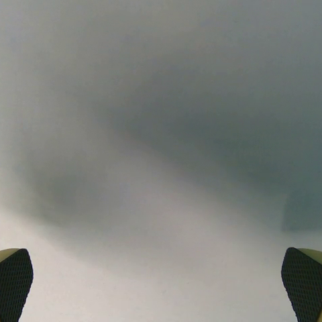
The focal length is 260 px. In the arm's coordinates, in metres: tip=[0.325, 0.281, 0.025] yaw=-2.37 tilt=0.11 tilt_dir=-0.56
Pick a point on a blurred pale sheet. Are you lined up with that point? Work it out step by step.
Blurred pale sheet: pixel (152, 201)
Going straight down, the gripper lands at: (157, 234)
Gap right in the picture ~ -0.002 m
Gap up in the picture ~ 0.015 m
Picture right, in the arm's axes = (cos(yaw), sin(yaw)) = (cos(-2.37), sin(-2.37)) = (-0.717, -0.697)
Picture up, in the arm's axes = (-sin(yaw), cos(yaw)) = (0.697, -0.717)
Move = gap right * picture right + gap up * picture up = -0.002 * (-0.717, -0.697) + 0.015 * (0.697, -0.717) = (0.012, -0.009) m
New position = tip + move = (0.325, 0.281) + (0.012, -0.009) = (0.337, 0.272) m
Length of the move = sqrt(0.012**2 + (-0.009)**2) = 0.015 m
Lined up (within 0.02 m)? 0.015 < 0.02, so yes
